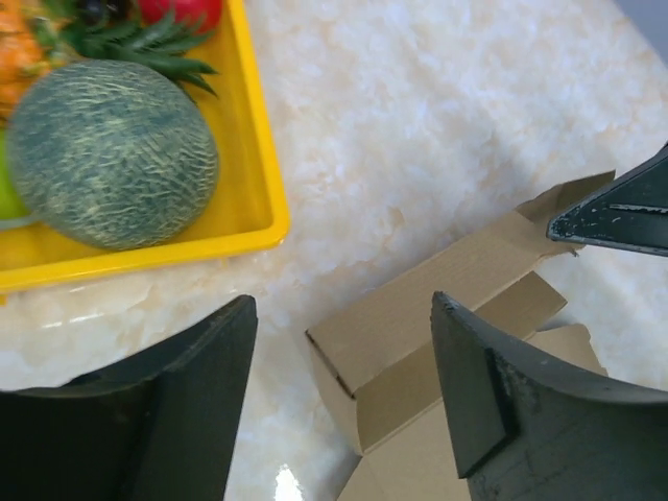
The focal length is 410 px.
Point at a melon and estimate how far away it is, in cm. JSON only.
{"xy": [112, 153], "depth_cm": 21.2}
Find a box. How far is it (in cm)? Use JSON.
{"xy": [372, 352], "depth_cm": 22.6}
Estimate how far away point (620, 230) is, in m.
0.229
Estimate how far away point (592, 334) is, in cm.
36.7
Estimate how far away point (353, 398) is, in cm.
21.2
